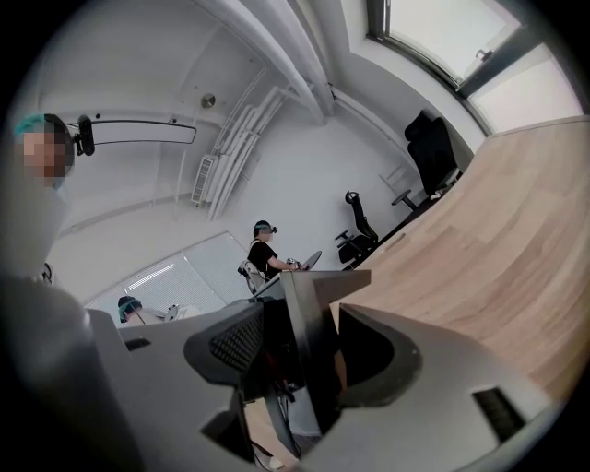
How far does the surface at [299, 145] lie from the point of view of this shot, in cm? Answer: Approx. 209.8 cm.
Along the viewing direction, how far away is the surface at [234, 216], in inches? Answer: Approx. 119.0 in.
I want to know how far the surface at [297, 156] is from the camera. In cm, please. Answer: Approx. 216.4 cm.
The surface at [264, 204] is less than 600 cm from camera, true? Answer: Yes.
